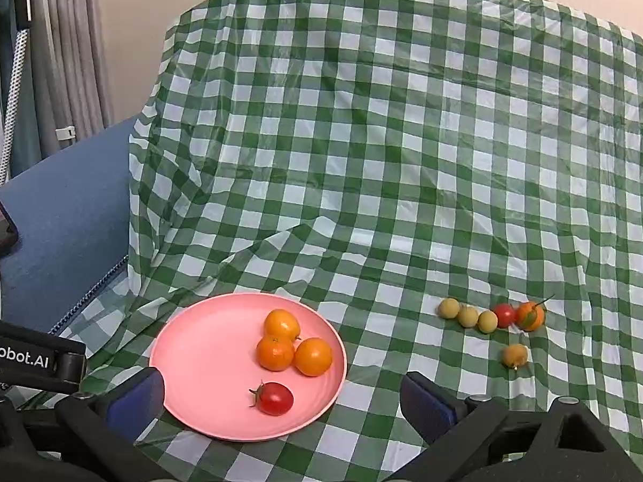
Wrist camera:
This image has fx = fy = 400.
Question: From this camera angle, which side of the small fruit seen at x=314, y=357 should you avoid searching to find the tan round fruit seen at x=447, y=309: right or left? Format: JSON
Answer: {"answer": "left"}

Question: Should the operator aim the camera further right or left to frame the pink plate seen at x=205, y=360 in the middle? Format: JSON
Answer: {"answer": "left"}

Question: If the camera had to dodge the tan round fruit seen at x=447, y=309, which way should it dodge, left or right? Format: JSON
Answer: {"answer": "left"}

Question: If a crop mistakenly cut the part of the pink plate seen at x=205, y=360 out of the photo, which half was removed, left or right? Format: JSON
Answer: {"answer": "left"}

